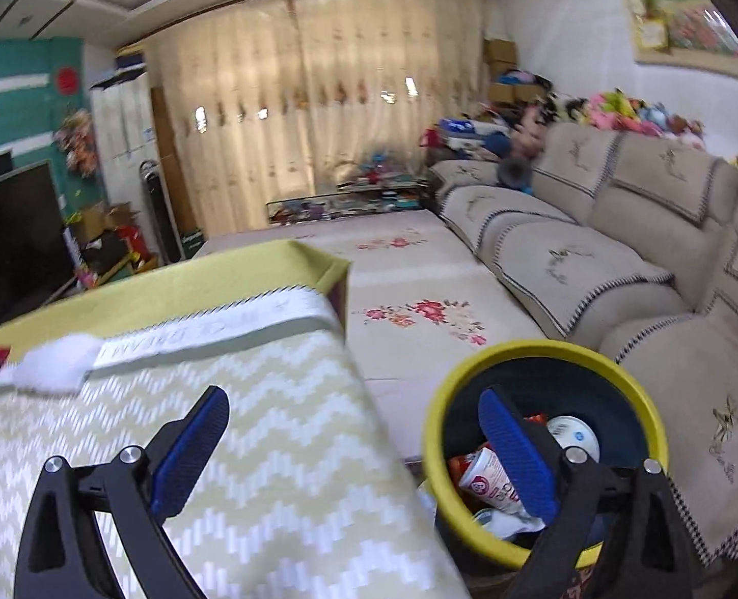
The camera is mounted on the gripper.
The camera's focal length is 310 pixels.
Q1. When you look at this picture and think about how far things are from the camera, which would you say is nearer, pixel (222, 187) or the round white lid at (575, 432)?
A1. the round white lid at (575, 432)

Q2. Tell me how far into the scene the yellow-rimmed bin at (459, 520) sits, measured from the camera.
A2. 0.16 metres

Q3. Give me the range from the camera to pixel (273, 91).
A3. 2.17 metres

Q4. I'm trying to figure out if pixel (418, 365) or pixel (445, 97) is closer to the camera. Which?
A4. pixel (418, 365)

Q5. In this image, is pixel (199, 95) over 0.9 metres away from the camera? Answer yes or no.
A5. yes

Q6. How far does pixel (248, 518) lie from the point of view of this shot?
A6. 0.13 metres

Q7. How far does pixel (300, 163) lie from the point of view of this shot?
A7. 2.60 metres

